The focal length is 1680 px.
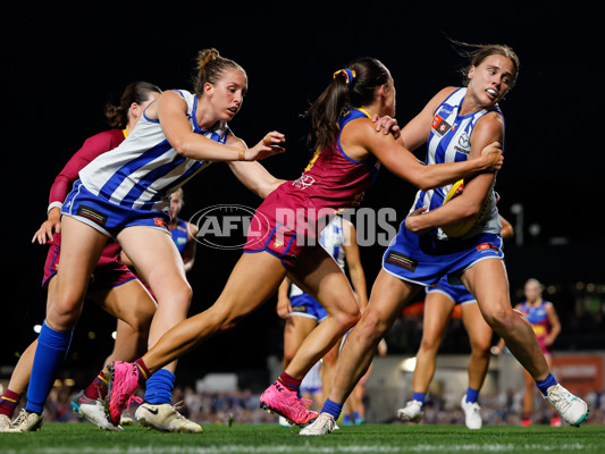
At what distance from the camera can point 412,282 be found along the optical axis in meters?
10.1

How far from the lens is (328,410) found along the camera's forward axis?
9.88 meters

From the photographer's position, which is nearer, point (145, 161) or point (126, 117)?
point (145, 161)

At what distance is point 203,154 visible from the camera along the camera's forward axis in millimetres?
9193

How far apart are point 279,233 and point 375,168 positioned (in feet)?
2.25

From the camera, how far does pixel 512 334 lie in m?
9.98

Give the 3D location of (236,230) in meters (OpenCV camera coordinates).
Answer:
(-1.65, 0.10, 42.15)

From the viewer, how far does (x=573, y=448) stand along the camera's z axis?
8.22 m

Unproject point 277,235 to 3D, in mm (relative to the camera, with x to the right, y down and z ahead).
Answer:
(-141, 48, 9507)

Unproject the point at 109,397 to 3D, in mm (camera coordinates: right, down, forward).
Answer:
(-1064, 942, 9260)

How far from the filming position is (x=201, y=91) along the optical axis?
10.2m

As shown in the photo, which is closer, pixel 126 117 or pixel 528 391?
pixel 126 117

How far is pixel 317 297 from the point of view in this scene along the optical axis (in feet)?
33.5

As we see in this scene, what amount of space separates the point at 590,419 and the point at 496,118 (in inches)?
1518

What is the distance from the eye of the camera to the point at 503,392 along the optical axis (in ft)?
211

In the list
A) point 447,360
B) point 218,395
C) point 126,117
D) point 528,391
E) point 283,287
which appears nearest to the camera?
point 126,117

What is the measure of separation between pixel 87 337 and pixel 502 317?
4683 cm

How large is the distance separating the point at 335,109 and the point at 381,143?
0.48 metres

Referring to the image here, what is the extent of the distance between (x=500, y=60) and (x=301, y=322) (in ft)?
28.1

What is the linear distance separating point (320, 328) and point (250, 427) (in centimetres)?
496

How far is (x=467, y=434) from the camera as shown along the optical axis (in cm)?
1186

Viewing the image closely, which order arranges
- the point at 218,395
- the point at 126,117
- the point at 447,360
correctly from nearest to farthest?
1. the point at 126,117
2. the point at 218,395
3. the point at 447,360

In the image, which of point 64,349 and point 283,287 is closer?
point 64,349
